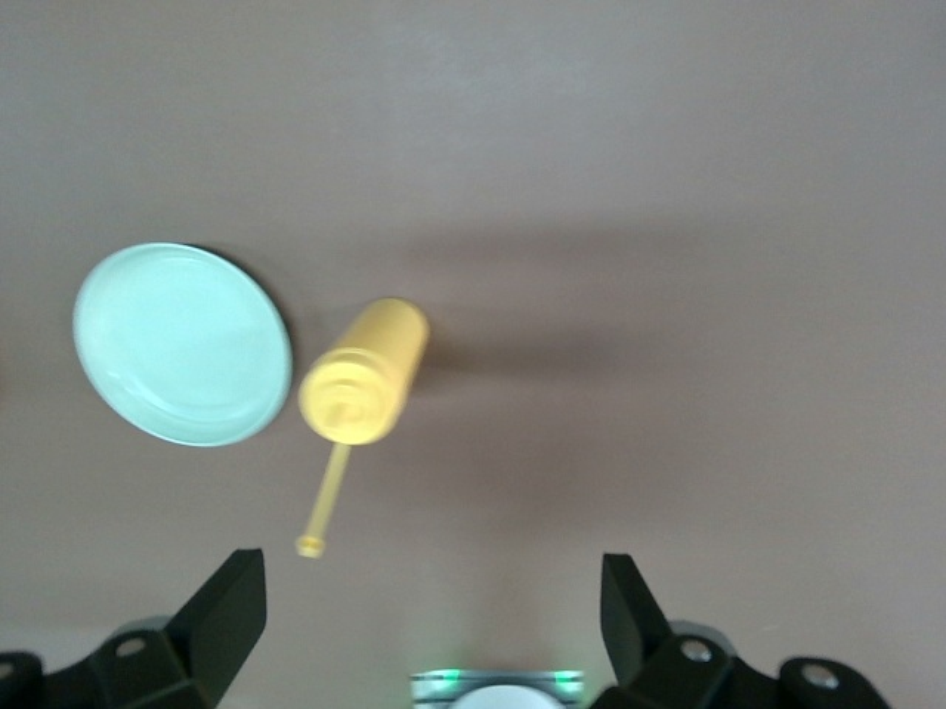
Prompt: depth of the mint-green plate
Response: 54.5 cm.

Prompt: The mint-green plate — how wide is it in reality?
Response: That'd be about 20.2 cm.

